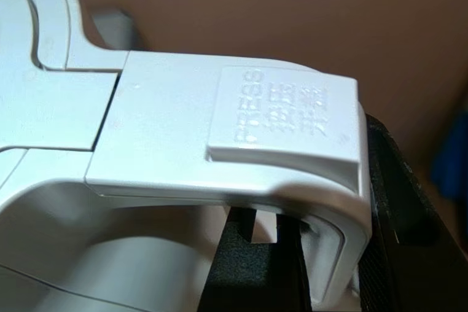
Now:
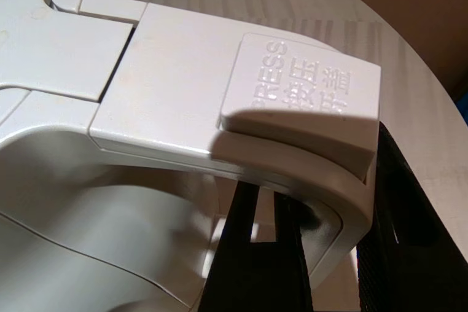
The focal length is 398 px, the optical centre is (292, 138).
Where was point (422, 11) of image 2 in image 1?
[388, 97]
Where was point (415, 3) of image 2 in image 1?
[380, 93]
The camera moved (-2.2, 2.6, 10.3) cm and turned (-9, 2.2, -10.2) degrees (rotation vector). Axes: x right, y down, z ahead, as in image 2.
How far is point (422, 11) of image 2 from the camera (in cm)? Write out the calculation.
Same point in image 1: (388, 97)
Lens distortion: small
With the camera's turn undone = (388, 97) rotated by (9, -2.2, 10.2) degrees = (386, 50)
Shift in y = 50 - 11 = 39 px
Pixels from centre = 50 - 138 = -88 px
Depth = (focal length * move down - pixels from centre * move ahead) / shift = (398 * 2.6 - (-88) * 10.3) / 39 = (1034.8 - (-906.4)) / 39 = 1941.2 / 39 = 49.8 cm
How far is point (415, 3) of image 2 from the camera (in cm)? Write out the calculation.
Same point in image 1: (380, 93)
Lens distortion: small
With the camera's turn undone = (380, 93) rotated by (9, -2.2, 10.2) degrees = (379, 44)
Shift in y = 44 - 3 = 41 px
Pixels from centre = 44 - 138 = -94 px
Depth = (focal length * move down - pixels from centre * move ahead) / shift = (398 * 2.6 - (-94) * 10.3) / 41 = (1034.8 - (-968.2)) / 41 = 2003 / 41 = 48.9 cm
